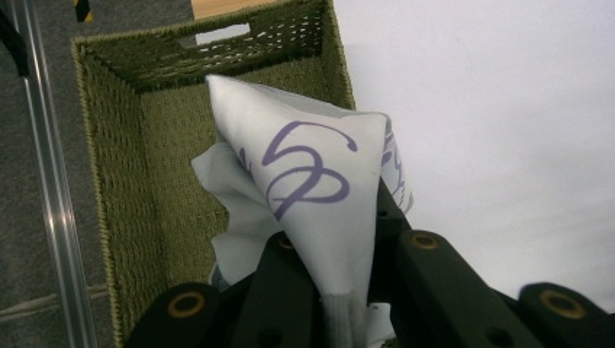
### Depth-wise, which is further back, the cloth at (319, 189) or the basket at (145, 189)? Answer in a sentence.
Of the cloth at (319, 189) and the basket at (145, 189), the one sitting further away is the basket.

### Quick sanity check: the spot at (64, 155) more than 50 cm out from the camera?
yes

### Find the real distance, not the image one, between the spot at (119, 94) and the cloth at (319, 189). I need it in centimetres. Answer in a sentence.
A string stretched from the spot at (119, 94) to the cloth at (319, 189) would measure 38 cm.

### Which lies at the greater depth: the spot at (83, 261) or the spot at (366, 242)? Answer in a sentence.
Of the two, the spot at (83, 261) and the spot at (366, 242), the farther is the spot at (83, 261).

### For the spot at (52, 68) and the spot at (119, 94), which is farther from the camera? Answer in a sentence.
Of the spot at (52, 68) and the spot at (119, 94), the more distant from the viewpoint is the spot at (52, 68).

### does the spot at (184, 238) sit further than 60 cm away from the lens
no

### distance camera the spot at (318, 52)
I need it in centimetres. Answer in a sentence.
The distance from the camera to the spot at (318, 52) is 41 cm.

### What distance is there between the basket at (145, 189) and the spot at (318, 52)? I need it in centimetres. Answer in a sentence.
The distance from the basket at (145, 189) to the spot at (318, 52) is 28 cm.

